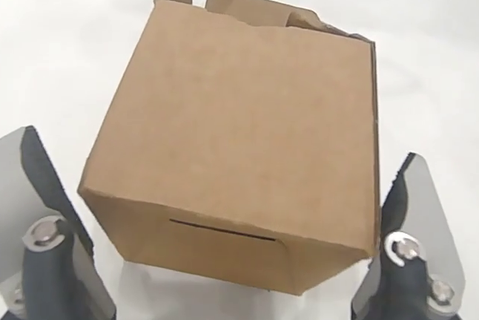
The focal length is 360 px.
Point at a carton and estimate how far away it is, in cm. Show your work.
Pixel: (237, 133)
Endpoints: (112, 101), (379, 187)
Apparent size = sqrt((379 - 112)**2 + (187 - 101)**2) = 281 px
Real size ~ 8.0 cm
Depth = focal length * real size / apparent size = 360 * 8.0 / 281 = 10.2 cm
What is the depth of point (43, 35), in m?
0.22
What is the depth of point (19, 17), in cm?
22.9
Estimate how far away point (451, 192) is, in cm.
18.9
